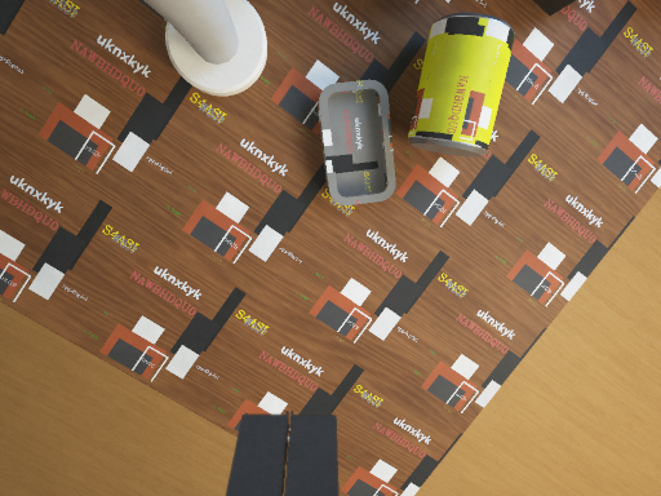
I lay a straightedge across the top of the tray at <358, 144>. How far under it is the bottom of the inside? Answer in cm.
1.3cm
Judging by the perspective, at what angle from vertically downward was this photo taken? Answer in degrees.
11 degrees
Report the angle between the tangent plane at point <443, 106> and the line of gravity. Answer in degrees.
55 degrees
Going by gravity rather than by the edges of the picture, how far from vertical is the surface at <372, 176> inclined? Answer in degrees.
90 degrees
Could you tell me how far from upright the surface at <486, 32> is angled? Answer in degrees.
88 degrees
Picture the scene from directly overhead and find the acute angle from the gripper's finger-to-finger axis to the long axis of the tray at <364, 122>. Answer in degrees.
82 degrees
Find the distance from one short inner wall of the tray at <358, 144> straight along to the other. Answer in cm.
9.9cm
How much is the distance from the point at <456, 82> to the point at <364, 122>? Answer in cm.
9.6cm
